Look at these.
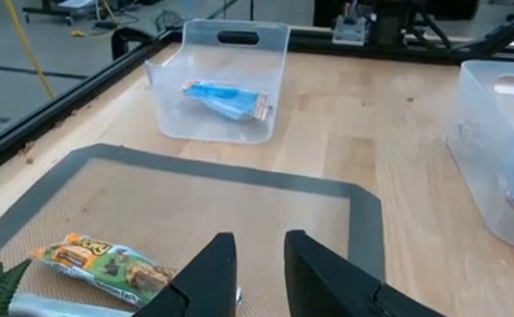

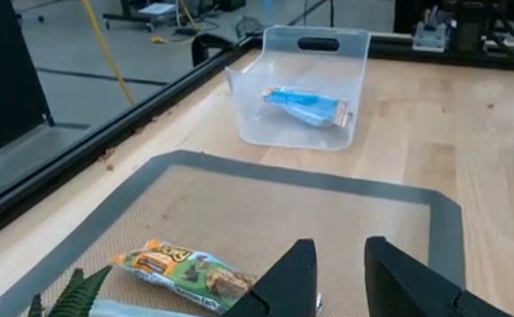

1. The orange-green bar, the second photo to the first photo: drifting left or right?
left
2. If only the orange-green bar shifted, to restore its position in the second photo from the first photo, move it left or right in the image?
right
